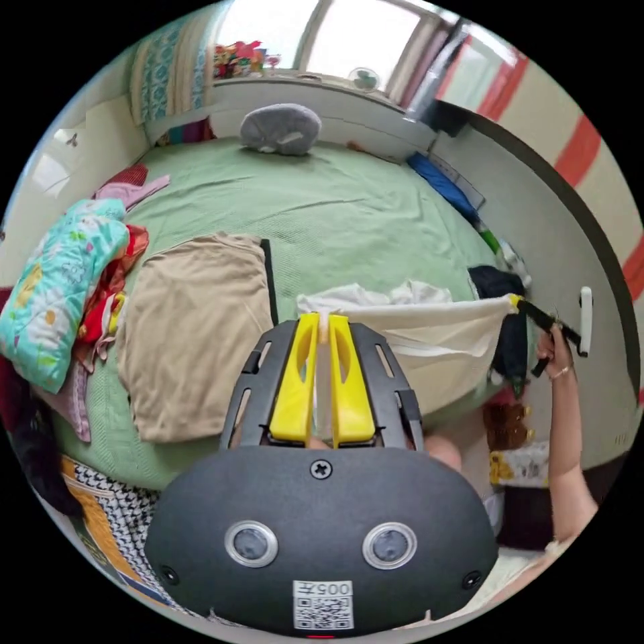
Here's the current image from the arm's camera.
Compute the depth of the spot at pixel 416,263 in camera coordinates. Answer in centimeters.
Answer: ~61.1 cm.
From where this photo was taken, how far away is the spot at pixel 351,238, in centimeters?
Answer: ~58.1 cm.
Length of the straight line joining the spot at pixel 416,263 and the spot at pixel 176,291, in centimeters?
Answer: ~70.9 cm.
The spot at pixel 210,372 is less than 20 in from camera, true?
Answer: Yes.
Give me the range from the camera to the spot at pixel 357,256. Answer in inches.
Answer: ~21.8 in.
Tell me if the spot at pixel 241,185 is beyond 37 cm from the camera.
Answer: Yes.
